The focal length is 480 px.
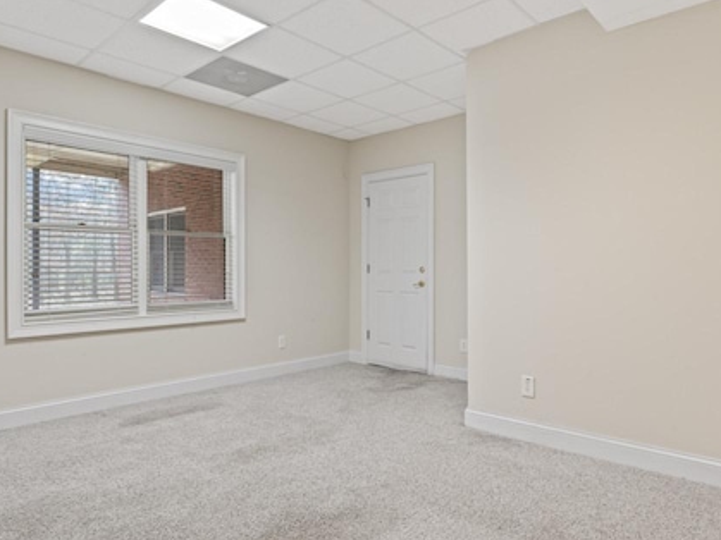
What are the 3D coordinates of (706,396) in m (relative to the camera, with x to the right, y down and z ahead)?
(1.80, 0.66, 2.39)

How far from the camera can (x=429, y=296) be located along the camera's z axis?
5.01 meters

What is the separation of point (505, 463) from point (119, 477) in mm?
2104

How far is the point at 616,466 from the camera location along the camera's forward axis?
2.60 metres

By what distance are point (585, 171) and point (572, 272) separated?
611 millimetres

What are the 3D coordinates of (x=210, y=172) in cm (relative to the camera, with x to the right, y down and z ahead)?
(-141, -92, 475)

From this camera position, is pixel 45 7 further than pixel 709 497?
Yes

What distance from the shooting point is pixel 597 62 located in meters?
2.78

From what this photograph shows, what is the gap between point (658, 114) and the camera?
2.57 metres

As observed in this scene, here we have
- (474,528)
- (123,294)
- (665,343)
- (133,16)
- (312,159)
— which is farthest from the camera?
(312,159)

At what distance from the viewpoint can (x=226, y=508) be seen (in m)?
2.24

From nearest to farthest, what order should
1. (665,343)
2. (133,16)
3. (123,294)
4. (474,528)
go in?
(474,528) → (665,343) → (133,16) → (123,294)

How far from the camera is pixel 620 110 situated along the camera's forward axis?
8.86 feet

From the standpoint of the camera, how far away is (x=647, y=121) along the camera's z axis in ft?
8.54

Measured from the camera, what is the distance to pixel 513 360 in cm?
313

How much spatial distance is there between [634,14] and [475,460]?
2.62 m

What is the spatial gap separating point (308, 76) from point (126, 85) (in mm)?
1523

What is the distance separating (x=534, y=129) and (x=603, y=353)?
145 centimetres

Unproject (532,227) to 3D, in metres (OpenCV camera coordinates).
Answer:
(1.11, -0.27, 3.05)

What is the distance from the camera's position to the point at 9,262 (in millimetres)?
3539

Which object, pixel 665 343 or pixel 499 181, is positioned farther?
pixel 499 181

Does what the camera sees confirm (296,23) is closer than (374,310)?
Yes

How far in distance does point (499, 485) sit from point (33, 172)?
3830 mm
